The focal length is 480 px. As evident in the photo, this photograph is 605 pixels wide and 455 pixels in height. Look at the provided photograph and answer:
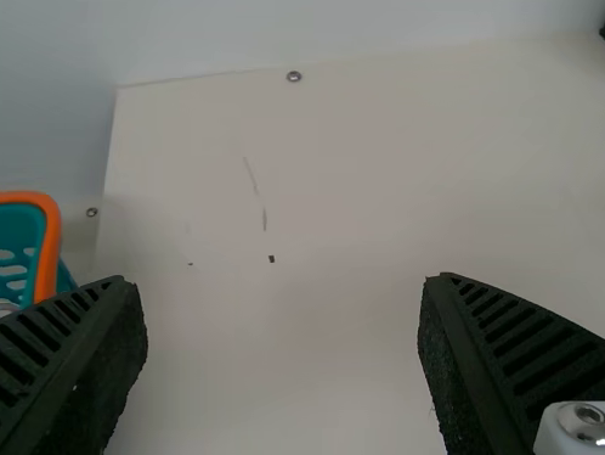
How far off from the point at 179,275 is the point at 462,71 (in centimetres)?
32.2

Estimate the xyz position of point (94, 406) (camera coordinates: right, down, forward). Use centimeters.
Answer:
(-4.0, 3.5, 9.1)

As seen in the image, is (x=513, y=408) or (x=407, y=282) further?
(x=407, y=282)

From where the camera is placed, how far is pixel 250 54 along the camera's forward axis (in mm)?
458

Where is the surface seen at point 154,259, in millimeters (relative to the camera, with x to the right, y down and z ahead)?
(-107, 23, 344)

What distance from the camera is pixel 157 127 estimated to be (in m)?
0.429

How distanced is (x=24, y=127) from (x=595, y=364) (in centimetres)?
53.8

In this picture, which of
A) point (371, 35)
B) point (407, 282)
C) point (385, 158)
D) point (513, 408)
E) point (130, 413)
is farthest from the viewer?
point (371, 35)

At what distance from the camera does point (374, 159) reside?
0.389 m

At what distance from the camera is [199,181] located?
15.22 inches

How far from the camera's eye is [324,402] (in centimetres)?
27.6

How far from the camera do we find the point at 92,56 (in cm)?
43.9

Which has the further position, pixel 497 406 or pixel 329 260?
pixel 329 260

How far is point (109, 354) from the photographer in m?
0.100

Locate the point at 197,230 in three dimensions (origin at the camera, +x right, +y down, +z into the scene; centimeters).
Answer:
(-7.9, 0.2, 35.7)

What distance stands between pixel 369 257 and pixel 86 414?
26.2cm

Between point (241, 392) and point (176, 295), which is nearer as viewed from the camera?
point (241, 392)

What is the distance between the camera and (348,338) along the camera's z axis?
29.9 cm

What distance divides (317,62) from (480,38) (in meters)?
0.166

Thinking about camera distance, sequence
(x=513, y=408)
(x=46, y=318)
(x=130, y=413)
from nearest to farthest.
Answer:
1. (x=513, y=408)
2. (x=46, y=318)
3. (x=130, y=413)

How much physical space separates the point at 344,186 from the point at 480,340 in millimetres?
288

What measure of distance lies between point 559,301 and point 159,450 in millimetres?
266

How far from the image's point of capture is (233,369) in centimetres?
29.2
